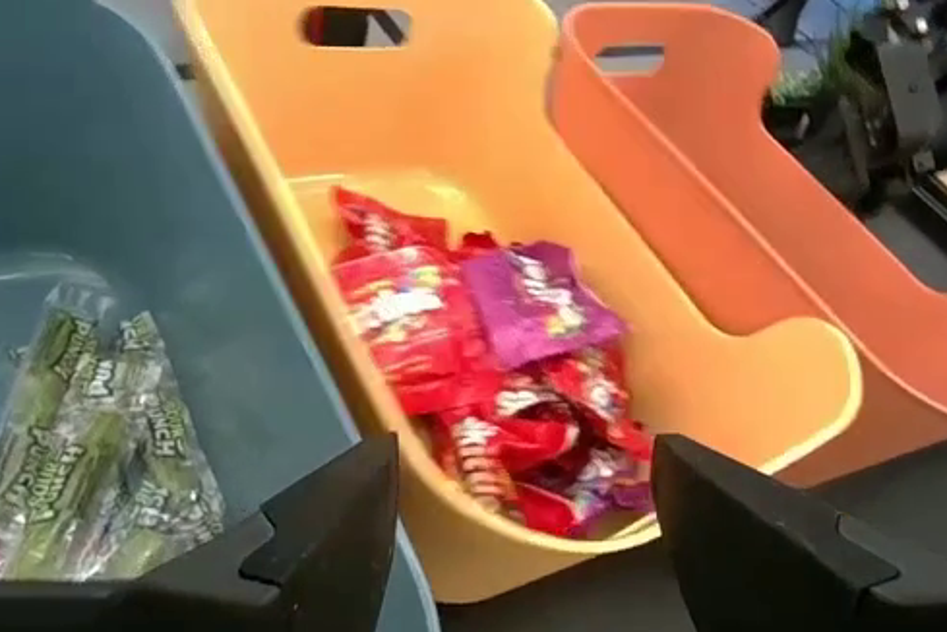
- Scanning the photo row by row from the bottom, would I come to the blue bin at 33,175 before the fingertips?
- no
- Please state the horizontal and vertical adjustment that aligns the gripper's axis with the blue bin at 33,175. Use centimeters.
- 17.9 cm to the left; 3.9 cm up
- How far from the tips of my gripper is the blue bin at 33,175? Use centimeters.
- 23.7 cm
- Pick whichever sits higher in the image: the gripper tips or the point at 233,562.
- the gripper tips
